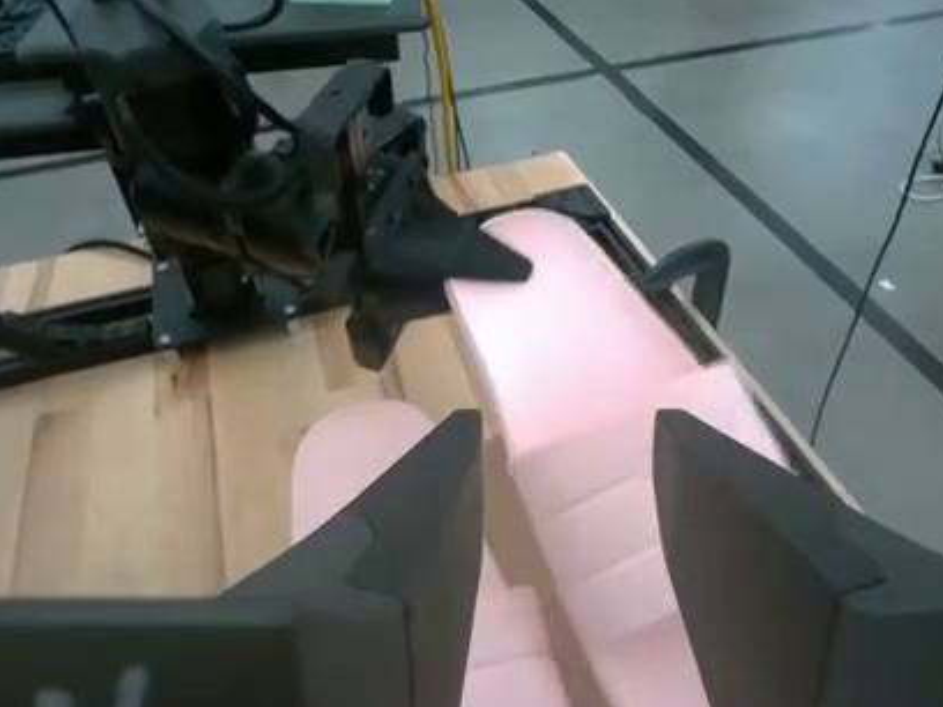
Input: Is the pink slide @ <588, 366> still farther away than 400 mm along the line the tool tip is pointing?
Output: No.
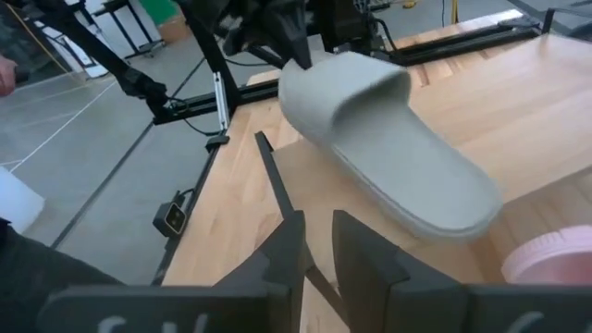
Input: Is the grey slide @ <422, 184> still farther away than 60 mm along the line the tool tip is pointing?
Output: Yes.
